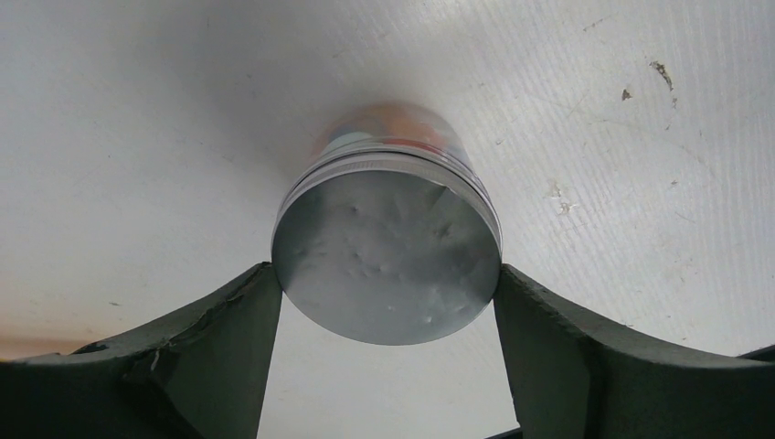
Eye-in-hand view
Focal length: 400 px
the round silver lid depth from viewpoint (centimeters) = 13
